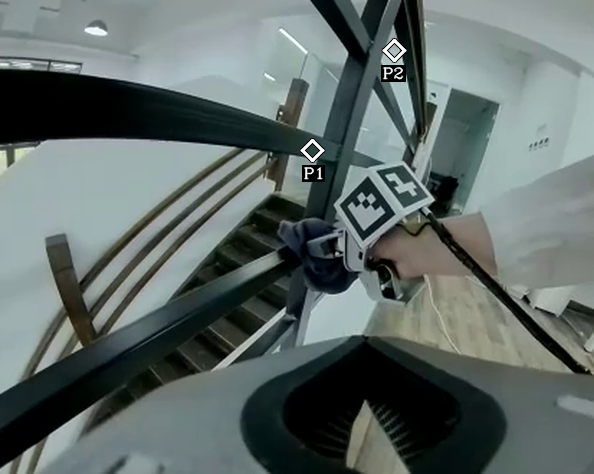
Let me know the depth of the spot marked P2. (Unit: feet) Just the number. 8.9
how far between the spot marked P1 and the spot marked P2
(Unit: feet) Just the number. 13.6
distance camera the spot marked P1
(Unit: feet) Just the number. 0.9
